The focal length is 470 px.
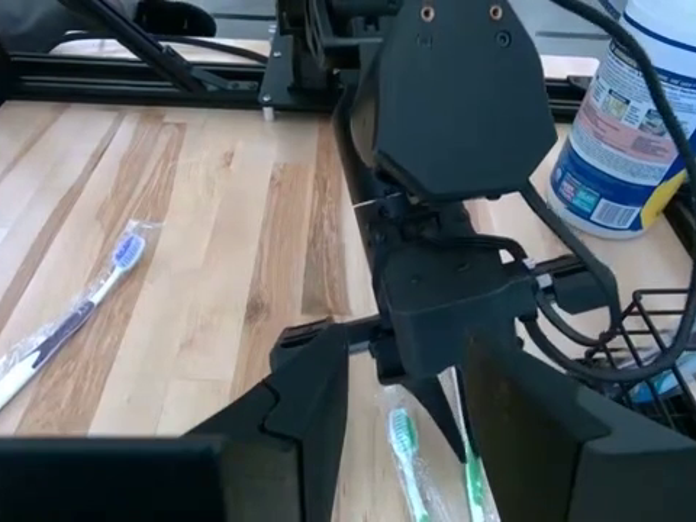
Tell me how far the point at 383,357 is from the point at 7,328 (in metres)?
0.297

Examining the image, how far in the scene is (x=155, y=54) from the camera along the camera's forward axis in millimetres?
520

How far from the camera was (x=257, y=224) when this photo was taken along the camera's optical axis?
1.436 feet

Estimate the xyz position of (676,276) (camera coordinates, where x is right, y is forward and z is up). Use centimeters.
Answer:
(29.7, 41.4, -1.4)

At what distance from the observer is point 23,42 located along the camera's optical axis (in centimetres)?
60.1

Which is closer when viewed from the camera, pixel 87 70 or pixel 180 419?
pixel 180 419

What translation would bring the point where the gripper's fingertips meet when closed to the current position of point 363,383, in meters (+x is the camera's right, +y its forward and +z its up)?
(-0.003, 0.229, -0.069)

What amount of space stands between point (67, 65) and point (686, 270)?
2.346ft

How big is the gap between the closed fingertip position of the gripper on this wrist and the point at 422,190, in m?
0.062

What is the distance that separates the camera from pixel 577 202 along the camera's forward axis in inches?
16.95

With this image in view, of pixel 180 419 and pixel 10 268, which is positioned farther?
pixel 10 268

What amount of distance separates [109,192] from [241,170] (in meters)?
0.127

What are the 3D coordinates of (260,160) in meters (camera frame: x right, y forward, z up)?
(-0.092, 0.501, 0.107)

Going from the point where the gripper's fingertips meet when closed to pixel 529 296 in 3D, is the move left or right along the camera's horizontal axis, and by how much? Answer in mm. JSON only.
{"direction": "right", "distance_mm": 57}

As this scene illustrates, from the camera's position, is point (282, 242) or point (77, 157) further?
point (77, 157)

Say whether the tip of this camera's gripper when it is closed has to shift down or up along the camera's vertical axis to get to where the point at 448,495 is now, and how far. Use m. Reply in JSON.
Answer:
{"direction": "down", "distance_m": 0.127}

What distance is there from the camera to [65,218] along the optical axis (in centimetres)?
43.4

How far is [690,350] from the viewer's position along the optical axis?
0.259m

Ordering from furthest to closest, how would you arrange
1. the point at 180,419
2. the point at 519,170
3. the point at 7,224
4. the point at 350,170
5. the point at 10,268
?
the point at 7,224 → the point at 10,268 → the point at 180,419 → the point at 350,170 → the point at 519,170

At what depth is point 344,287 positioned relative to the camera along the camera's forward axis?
0.393m

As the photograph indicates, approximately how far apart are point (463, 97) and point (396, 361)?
0.456ft

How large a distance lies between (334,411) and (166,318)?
320 mm

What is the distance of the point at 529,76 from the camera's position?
15.4 cm

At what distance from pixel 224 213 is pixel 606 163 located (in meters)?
0.342

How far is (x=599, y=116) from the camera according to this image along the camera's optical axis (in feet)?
1.247

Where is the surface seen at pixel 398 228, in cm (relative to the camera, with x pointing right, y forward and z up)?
(2.4, 22.7, 1.6)

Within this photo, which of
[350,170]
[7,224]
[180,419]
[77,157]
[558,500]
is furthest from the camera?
[77,157]
